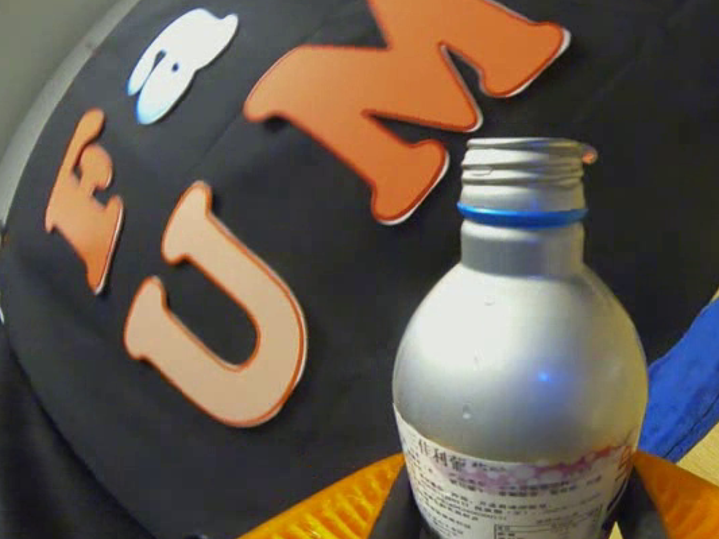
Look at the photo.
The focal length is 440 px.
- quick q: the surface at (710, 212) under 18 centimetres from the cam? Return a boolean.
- false
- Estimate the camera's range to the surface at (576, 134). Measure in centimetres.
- approximately 44.2 centimetres
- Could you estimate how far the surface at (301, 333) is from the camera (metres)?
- approximately 0.495 metres
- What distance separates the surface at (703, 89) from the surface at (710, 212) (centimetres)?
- approximately 20.9 centimetres
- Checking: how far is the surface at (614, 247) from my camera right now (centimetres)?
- approximately 42.2 centimetres
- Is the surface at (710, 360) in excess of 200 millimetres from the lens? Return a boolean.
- true
